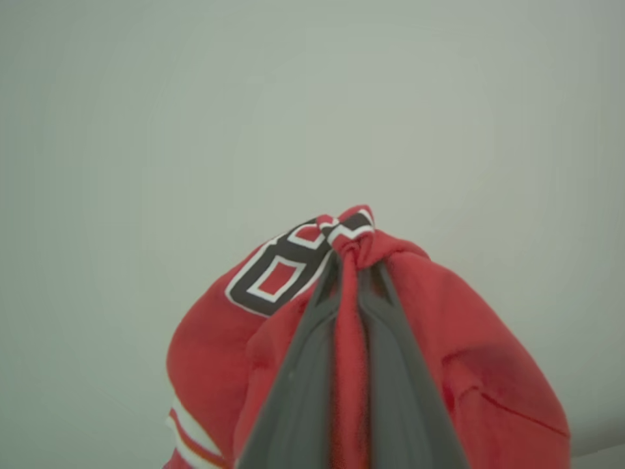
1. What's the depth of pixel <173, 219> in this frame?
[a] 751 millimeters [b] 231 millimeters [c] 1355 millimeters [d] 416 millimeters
[d] 416 millimeters
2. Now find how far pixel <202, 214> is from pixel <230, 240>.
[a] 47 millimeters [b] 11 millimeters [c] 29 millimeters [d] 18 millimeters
[a] 47 millimeters
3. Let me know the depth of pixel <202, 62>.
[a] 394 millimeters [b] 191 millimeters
[a] 394 millimeters
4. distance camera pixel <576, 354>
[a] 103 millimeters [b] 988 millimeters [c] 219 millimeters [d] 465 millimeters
[d] 465 millimeters
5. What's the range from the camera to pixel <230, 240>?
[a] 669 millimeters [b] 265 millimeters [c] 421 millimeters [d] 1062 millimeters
[c] 421 millimeters
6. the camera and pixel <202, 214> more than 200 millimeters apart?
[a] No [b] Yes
[b] Yes
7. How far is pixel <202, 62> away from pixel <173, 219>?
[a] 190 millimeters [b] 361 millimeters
[a] 190 millimeters
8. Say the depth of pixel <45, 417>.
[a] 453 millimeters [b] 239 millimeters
[a] 453 millimeters
